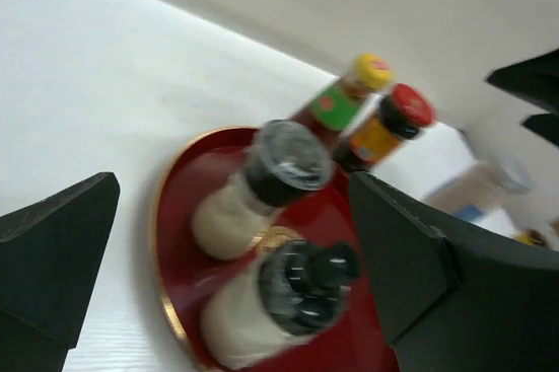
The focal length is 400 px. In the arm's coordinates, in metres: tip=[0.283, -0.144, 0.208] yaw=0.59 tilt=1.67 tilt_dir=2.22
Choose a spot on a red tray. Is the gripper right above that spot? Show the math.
Red tray: pixel (351, 347)
Spot straight below the gripper: (90, 343)
Gap right in the image ~ 0.231 m
Gap up in the image ~ 0.033 m
Image right, in the arm's axes = (cos(yaw), sin(yaw)) = (cos(0.59), sin(0.59)) = (0.831, 0.556)
Image up, in the arm's axes = (-sin(yaw), cos(yaw)) = (-0.556, 0.831)
Move = gap right * image right + gap up * image up = 0.231 * (0.831, 0.556) + 0.033 * (-0.556, 0.831) = (0.174, 0.156) m
Goal = tip + move = (0.283, -0.144) + (0.174, 0.156) = (0.457, 0.012) m
Distance to move = sqrt(0.174**2 + 0.156**2) = 0.234 m
Lined up (within 0.02 m)? 0.234 >= 0.02, so no
